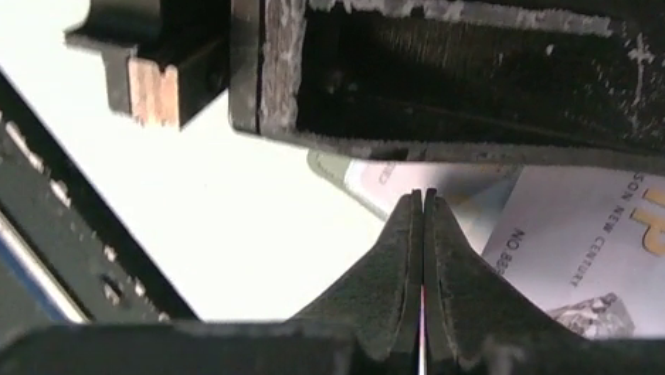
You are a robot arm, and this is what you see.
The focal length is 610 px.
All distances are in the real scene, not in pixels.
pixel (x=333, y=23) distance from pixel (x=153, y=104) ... 1.1 in
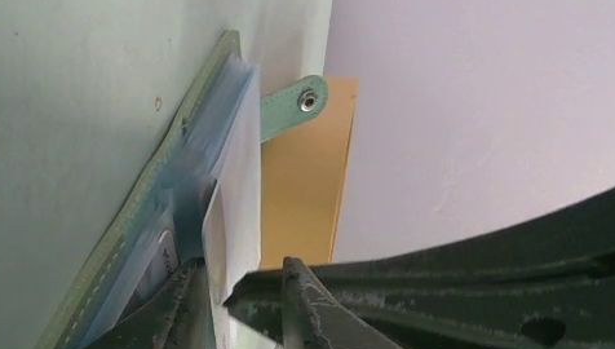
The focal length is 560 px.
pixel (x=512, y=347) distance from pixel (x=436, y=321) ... 0.7 in
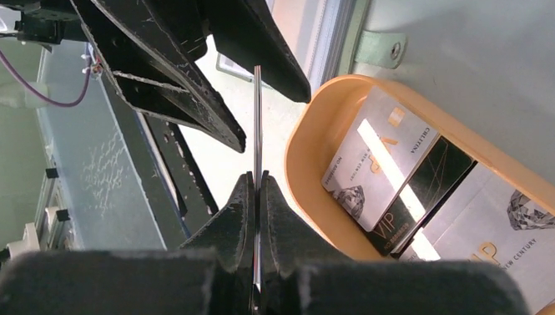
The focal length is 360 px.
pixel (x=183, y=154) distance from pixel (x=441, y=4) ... 12.7 in
